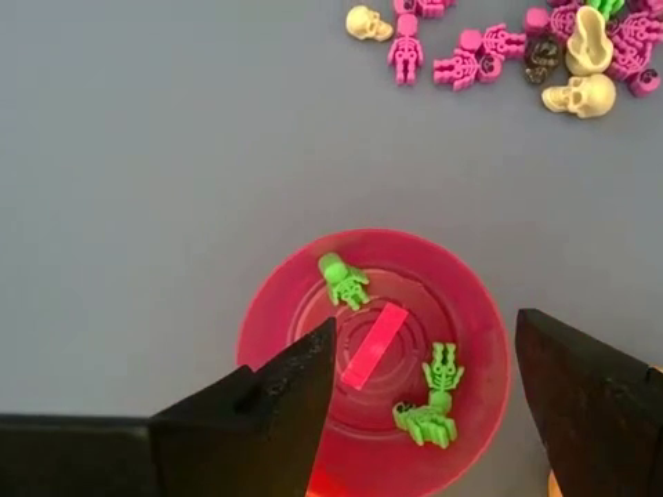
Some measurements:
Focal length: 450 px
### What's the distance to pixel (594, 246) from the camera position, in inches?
approximately 9 in

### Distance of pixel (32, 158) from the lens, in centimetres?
approximately 26 cm

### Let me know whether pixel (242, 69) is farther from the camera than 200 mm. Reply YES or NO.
YES

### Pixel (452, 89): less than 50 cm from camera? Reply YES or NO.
YES

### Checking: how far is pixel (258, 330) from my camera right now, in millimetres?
approximately 207 mm

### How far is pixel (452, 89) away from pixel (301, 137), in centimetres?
approximately 8 cm

